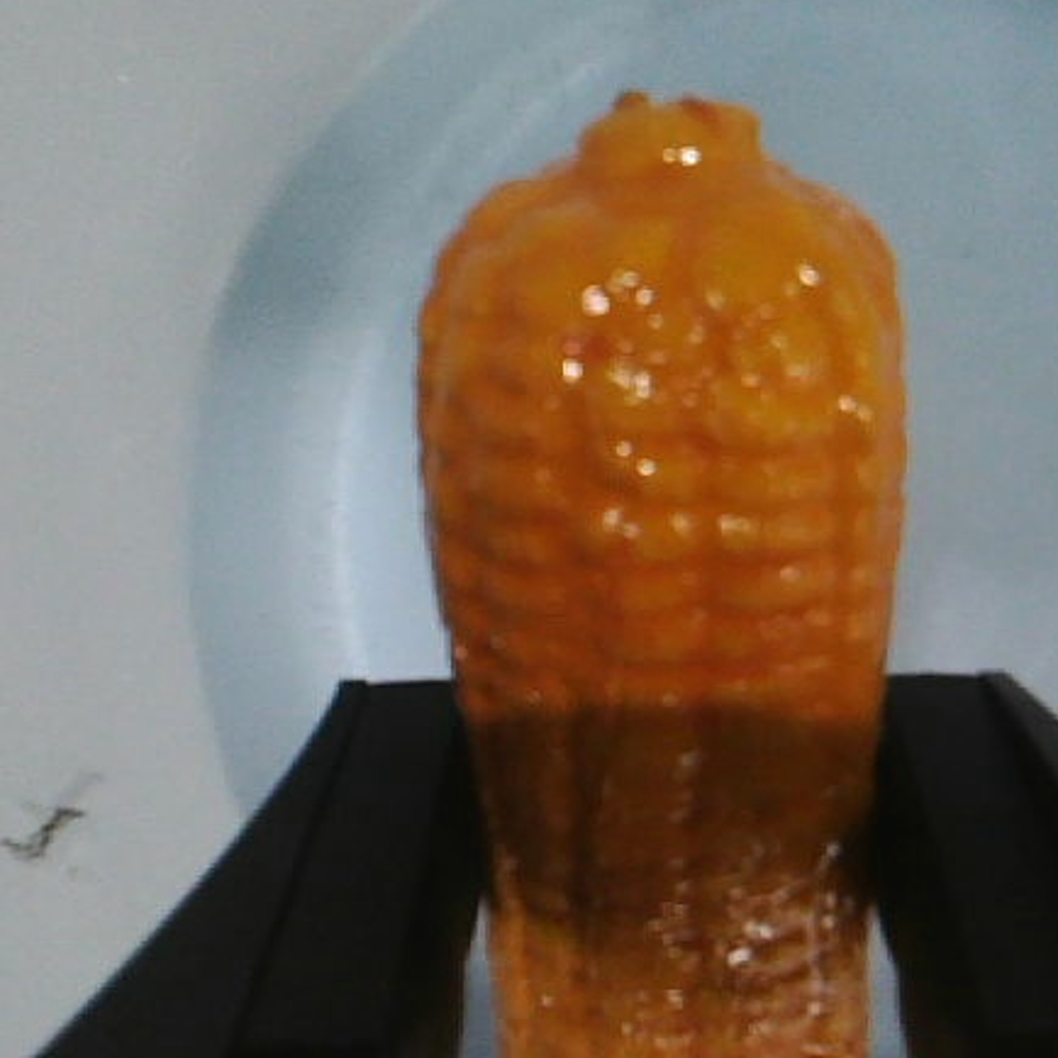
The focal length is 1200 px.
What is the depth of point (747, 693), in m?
0.094
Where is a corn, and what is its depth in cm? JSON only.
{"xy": [659, 325], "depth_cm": 8.7}
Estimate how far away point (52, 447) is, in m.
0.179
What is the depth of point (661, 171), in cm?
9.1
